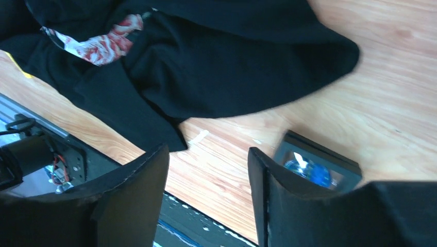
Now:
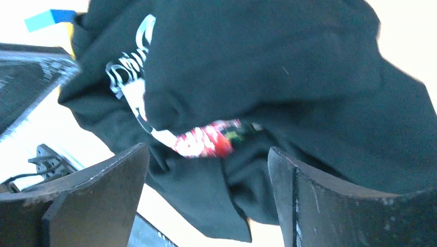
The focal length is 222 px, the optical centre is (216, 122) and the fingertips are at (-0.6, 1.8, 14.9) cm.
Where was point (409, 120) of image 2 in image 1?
out of view
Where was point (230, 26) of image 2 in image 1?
out of view
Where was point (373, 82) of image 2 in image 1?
out of view
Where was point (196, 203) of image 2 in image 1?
[113, 106]
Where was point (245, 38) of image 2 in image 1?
out of view
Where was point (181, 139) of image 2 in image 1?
[93, 51]
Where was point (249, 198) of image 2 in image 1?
[155, 89]
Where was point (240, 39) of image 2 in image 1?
out of view
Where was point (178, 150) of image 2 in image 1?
[91, 61]
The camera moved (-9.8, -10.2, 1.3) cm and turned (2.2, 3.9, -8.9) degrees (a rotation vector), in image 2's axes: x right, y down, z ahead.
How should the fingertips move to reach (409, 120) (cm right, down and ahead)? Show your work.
Match in image 1: out of view, so can't triangulate
Depth: about 15.6 cm
Right of the camera: about 13.8 cm
Down from the camera: about -0.1 cm
From the fingertips = (right, down, depth) - fingertips = (13.8, -0.1, 15.6) - (-0.6, 1.8, 14.9) = (14.4, -1.9, 0.7) cm
Is that point where the fingertips would close? no
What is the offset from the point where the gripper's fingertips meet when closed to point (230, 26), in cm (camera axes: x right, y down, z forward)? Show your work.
Match in image 1: out of view, so can't triangulate
Depth: about 13.8 cm
Right of the camera = (x - centre x) * depth / focal length = (230 - 216) * 13.8 / 222 = 0.9 cm
Down from the camera = (y - centre y) * depth / focal length = (26 - 122) * 13.8 / 222 = -6.0 cm
From the fingertips = (right, down, depth) - fingertips = (0.9, -6.0, 13.8) - (-0.6, 1.8, 14.9) = (1.5, -7.8, -1.1) cm
Is that point where the fingertips would close? no
